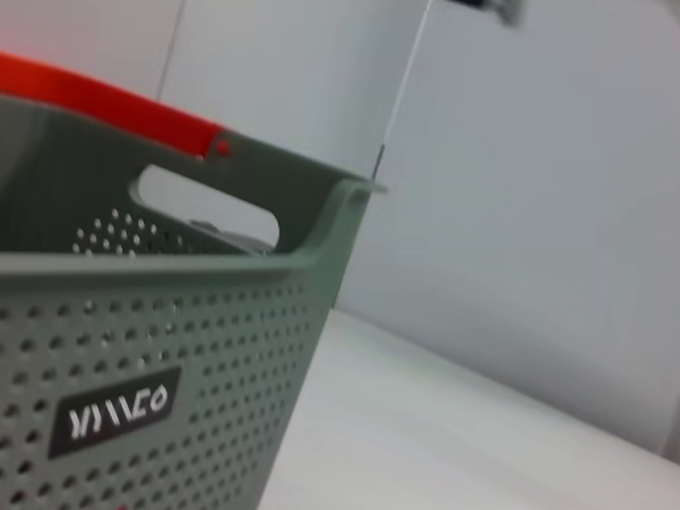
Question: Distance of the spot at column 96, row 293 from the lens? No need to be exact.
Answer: I'd say 0.25 m.

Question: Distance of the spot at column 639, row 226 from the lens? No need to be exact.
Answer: I'd say 0.85 m.

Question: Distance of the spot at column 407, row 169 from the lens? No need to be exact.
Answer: I'd say 0.95 m.

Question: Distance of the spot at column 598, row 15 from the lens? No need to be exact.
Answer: I'd say 0.86 m.

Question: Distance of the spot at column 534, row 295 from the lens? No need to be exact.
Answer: I'd say 0.90 m.

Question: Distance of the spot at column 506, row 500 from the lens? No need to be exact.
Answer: I'd say 0.58 m.

